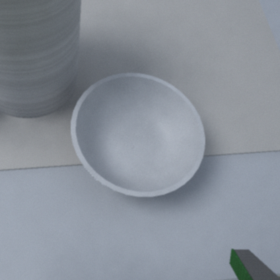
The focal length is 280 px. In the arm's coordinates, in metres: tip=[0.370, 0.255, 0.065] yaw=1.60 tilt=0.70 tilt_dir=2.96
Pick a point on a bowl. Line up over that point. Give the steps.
Bowl: at (138, 134)
Going straight down, the gripper lands at: (82, 261)
Offset right in the picture ≈ 0.036 m
Offset up in the picture ≈ 0.087 m
Picture right, in the arm's axes = (cos(yaw), sin(yaw)) = (cos(1.60), sin(1.60)) = (-0.029, 1.000)
Picture up, in the arm's axes = (-sin(yaw), cos(yaw)) = (-1.000, -0.029)
Move = offset right × picture right + offset up × picture up = 0.036 × (-0.029, 1.000) + 0.087 × (-1.000, -0.029) = (-0.088, 0.033) m
Target = tip + move = (0.370, 0.255) + (-0.088, 0.033) = (0.282, 0.288) m
Distance to move = √((-0.088)² + 0.033²) = 0.094 m
Lined up before the move (within 0.02 m)? 0.094 ≥ 0.02, so no
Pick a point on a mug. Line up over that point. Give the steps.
Mug: at (11, 53)
Going straight down, the gripper lands at: (82, 261)
Offset right in the picture ≈ -0.043 m
Offset up in the picture ≈ 0.096 m
Picture right, in the arm's axes = (cos(yaw), sin(yaw)) = (cos(1.60), sin(1.60)) = (-0.029, 1.000)
Picture up, in the arm's axes = (-sin(yaw), cos(yaw)) = (-1.000, -0.029)
Move = offset right × picture right + offset up × picture up = -0.043 × (-0.029, 1.000) + 0.096 × (-1.000, -0.029) = (-0.095, -0.046) m
Target = tip + move = (0.370, 0.255) + (-0.095, -0.046) = (0.275, 0.209) m
Distance to move = √((-0.095)² + (-0.046)²) = 0.106 m
Lined up before the move (within 0.02 m)? 0.106 ≥ 0.02, so no
